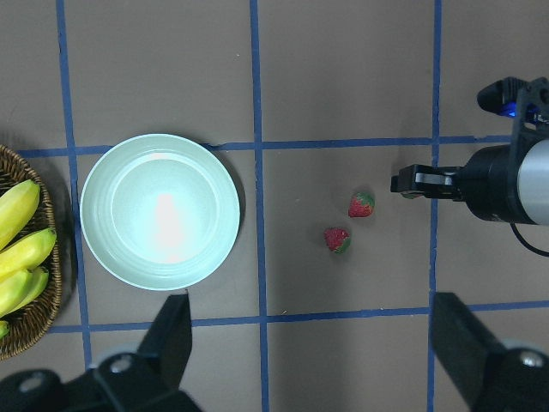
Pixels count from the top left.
State the distance between the gripper fingertips and the plate at (160, 209).
a) 68.6 centimetres
b) 39.6 centimetres
b) 39.6 centimetres
